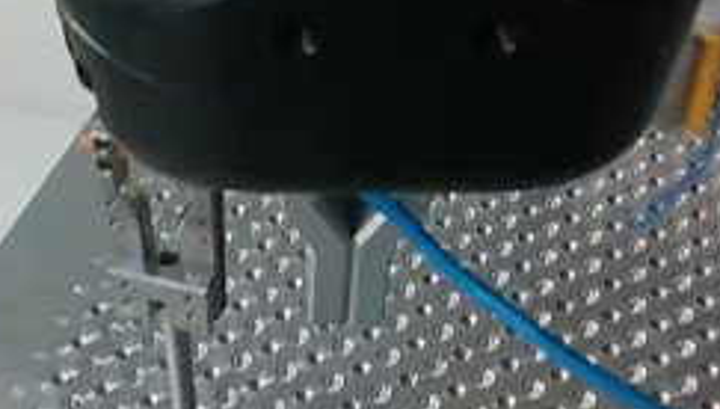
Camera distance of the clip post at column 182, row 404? 293 millimeters
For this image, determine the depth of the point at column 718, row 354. 401 millimeters
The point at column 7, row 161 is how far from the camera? 1507 millimeters
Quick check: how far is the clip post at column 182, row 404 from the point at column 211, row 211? 90 millimeters
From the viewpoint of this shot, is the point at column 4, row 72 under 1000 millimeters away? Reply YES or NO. NO
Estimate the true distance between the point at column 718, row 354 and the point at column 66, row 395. 277 millimeters
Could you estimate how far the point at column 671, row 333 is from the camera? 408 millimeters
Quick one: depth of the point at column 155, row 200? 447 millimeters
